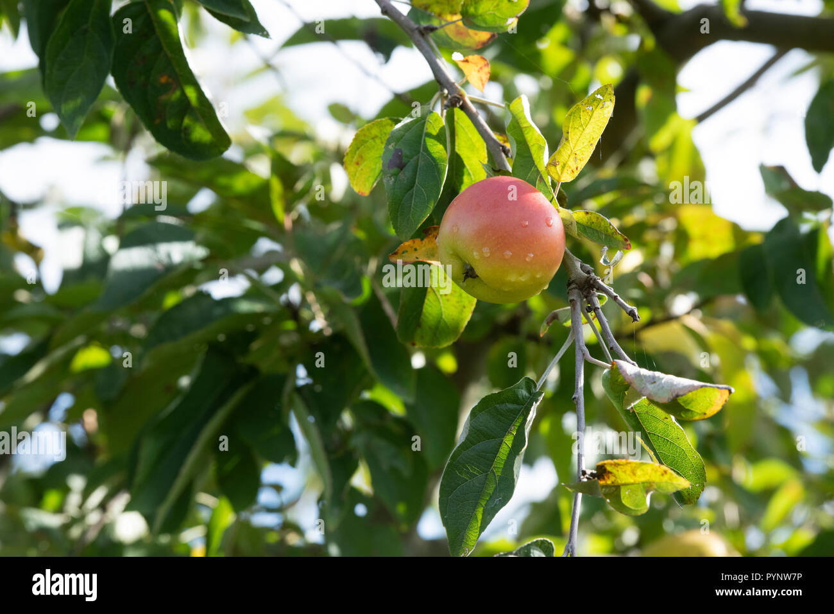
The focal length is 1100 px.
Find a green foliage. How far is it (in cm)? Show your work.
Position in the image: (485, 463)
Edge pixels: (450, 552), (524, 377)
Span in pixels = √((524 - 450)² + (552 - 377)²) = 190 px
Physical span ≈ 9.7 cm
Distance = focal length × physical span / span in pixels = 1100 × 9.7 / 190 = 56.2 cm
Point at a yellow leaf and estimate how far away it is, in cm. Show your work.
Position in the image: (581, 133)
Edge pixels: (555, 180), (609, 83)
Span in pixels = √((609 - 555)² + (180 - 83)²) = 111 px
Physical span ≈ 5.9 cm
Distance = focal length × physical span / span in pixels = 1100 × 5.9 / 111 = 58.5 cm
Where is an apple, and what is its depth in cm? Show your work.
Position in the image: (500, 239)
Edge pixels: (449, 208), (555, 271)
Span in pixels = √((555 - 449)² + (271 - 208)²) = 123 px
Physical span ≈ 6.4 cm
Distance = focal length × physical span / span in pixels = 1100 × 6.4 / 123 = 57.2 cm
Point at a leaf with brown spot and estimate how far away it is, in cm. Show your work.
Position in the image: (675, 392)
Edge pixels: (612, 369), (722, 406)
Span in pixels = √((722 - 612)² + (406 - 369)²) = 116 px
Physical span ≈ 5.5 cm
Distance = focal length × physical span / span in pixels = 1100 × 5.5 / 116 = 52.2 cm
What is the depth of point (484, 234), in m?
0.56
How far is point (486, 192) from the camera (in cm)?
57.2
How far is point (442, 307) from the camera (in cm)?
67.4
